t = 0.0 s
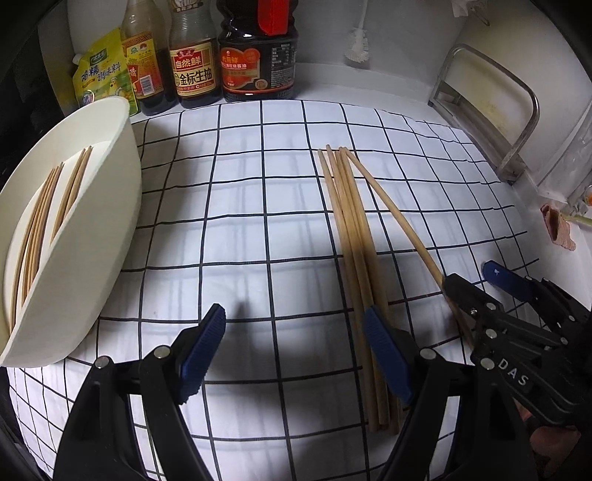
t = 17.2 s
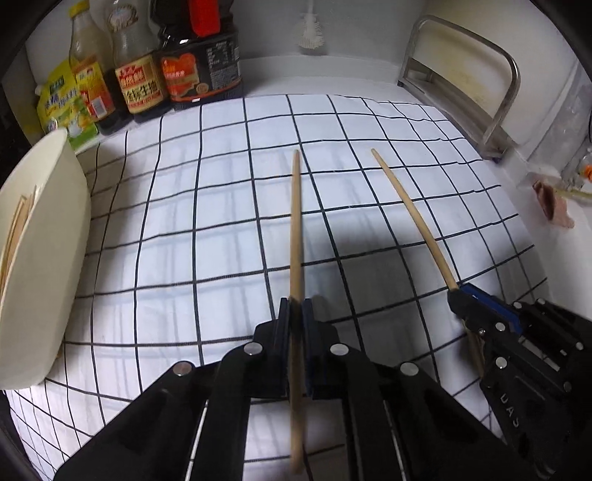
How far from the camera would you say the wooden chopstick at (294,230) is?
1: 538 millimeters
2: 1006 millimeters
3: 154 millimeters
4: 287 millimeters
3: 154 millimeters
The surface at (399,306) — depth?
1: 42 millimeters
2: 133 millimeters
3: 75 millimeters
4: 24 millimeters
2: 133 millimeters
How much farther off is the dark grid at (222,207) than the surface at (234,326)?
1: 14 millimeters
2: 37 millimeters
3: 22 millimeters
2: 37 millimeters
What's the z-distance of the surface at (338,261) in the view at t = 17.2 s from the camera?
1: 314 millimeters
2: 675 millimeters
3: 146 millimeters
3: 146 millimeters
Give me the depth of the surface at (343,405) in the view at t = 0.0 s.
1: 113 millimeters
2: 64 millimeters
1: 113 millimeters
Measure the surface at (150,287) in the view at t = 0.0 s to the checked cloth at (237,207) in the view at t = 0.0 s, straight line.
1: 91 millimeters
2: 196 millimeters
1: 91 millimeters
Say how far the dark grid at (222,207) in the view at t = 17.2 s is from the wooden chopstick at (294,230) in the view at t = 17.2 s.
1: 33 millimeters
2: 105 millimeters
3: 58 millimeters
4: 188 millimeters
3: 58 millimeters
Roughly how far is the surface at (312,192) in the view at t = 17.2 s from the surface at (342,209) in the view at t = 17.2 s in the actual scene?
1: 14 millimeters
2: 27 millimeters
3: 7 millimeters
2: 27 millimeters
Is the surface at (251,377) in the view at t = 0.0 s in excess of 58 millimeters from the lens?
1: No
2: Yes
2: Yes
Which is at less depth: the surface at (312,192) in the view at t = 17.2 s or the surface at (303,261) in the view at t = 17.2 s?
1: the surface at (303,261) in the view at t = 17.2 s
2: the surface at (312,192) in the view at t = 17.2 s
1: the surface at (303,261) in the view at t = 17.2 s
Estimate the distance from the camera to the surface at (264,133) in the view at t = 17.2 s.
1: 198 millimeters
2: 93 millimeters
1: 198 millimeters
